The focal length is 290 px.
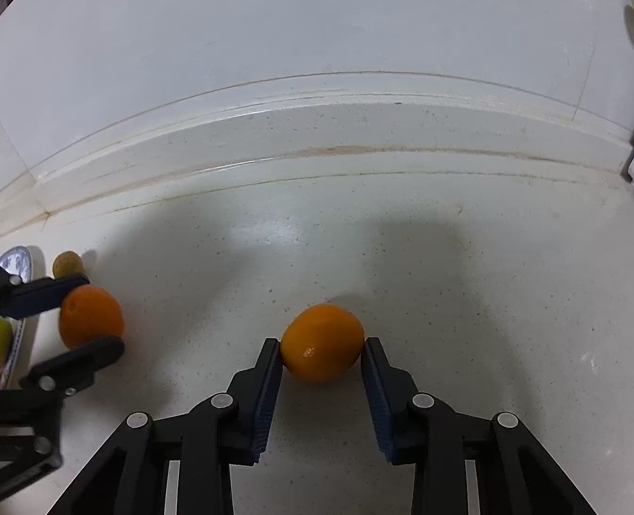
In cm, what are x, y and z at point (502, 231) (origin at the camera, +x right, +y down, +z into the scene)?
(12.2, -1.8, 16.3)

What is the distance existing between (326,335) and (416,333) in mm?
52

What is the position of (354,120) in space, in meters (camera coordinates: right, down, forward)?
(0.027, -0.100, 0.194)

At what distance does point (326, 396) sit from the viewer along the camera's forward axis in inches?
4.63

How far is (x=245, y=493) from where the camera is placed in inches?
3.63

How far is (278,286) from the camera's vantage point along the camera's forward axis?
153mm

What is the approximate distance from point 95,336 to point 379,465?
0.145m

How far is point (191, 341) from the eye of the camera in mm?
137

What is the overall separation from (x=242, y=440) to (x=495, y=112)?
0.849ft

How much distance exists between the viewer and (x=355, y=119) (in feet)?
0.636

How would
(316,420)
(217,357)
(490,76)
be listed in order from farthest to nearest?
(490,76), (217,357), (316,420)

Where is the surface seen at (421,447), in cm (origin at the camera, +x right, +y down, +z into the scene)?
(2.7, 5.0, 6.1)

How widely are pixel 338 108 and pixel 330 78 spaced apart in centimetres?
2.4

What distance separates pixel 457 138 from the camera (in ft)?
0.662

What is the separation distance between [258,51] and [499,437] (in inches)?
9.21

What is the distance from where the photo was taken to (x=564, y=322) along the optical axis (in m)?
0.121

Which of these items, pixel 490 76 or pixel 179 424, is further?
pixel 490 76

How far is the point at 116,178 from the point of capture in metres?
0.216

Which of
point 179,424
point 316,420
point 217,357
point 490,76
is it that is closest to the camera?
point 179,424

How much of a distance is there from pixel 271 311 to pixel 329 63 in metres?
0.168

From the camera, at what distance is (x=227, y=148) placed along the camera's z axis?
0.208m

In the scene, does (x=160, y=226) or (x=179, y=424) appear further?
(x=160, y=226)

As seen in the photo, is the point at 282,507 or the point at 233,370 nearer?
the point at 282,507
